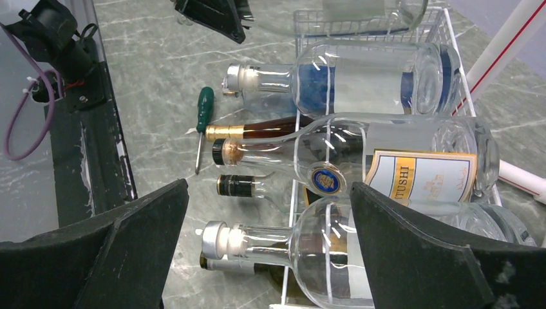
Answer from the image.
As far as I can tell, the spot at x=434, y=62 is 28.2 cm from the camera.
As far as I can tell, the spot at x=489, y=202 is 23.8 cm from the camera.
As far as I can tell, the spot at x=38, y=291 is 6.1 cm from the camera.
As far as I can tell, the spot at x=410, y=99 is 32.0 cm from the camera.
As far as I can tell, the spot at x=78, y=244 is 7.1 cm from the camera.
